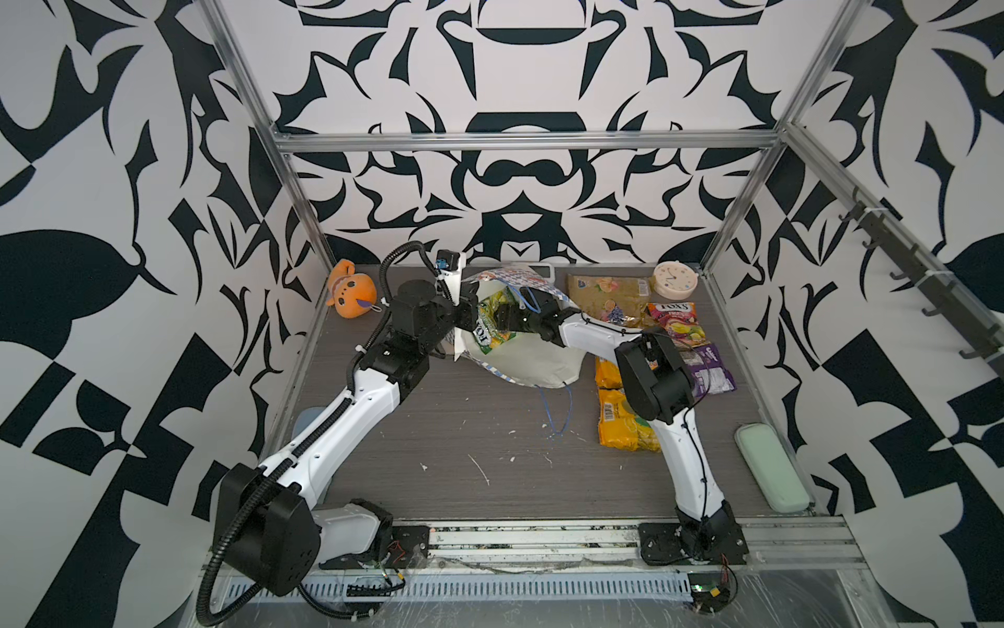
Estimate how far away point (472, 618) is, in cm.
68.7
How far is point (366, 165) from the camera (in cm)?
102.1
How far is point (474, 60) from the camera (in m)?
0.835
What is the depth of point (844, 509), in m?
0.780
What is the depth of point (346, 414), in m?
0.490
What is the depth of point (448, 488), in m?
0.832
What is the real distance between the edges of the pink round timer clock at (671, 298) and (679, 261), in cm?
13.4
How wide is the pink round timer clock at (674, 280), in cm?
12.9
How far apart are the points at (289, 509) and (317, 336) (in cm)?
78.5
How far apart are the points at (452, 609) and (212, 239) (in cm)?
82.4
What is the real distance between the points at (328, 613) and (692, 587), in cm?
65.0
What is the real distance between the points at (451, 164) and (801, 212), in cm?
83.6
